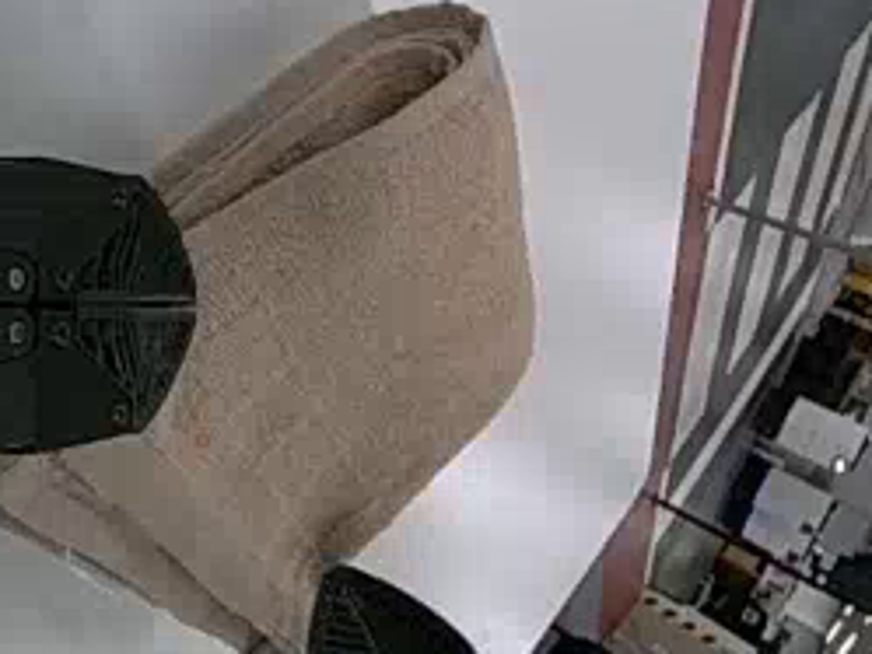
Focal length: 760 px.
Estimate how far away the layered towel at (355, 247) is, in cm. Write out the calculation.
Physical size ~ 21.1 cm
Opposite edges: (133, 590), (491, 38)
Size in the image = sqrt((491 - 133)**2 + (590 - 38)**2) = 658 px
Depth = focal length * physical size / size in the image = 760 * 21.1 / 658 = 24.4 cm
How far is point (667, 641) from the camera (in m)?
5.90
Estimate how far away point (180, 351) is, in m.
0.18
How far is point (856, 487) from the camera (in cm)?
833.8
